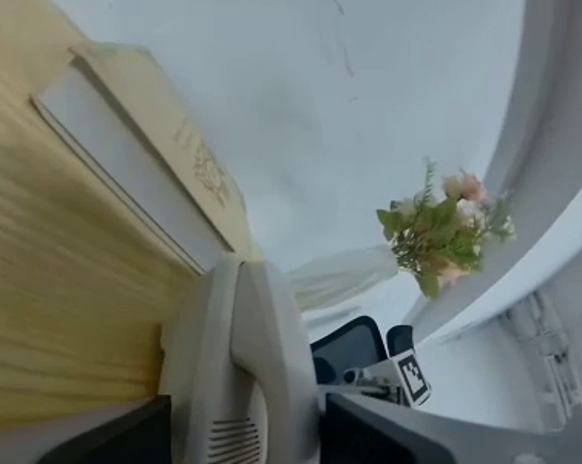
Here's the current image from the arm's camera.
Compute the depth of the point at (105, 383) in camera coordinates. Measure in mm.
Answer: About 70 millimeters
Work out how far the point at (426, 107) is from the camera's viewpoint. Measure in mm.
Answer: About 355 millimeters
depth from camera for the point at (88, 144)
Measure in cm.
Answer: About 11.0 centimeters
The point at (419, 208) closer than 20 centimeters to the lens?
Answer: No
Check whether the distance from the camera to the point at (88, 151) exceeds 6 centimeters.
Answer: Yes
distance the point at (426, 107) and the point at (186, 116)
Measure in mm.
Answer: About 363 millimeters
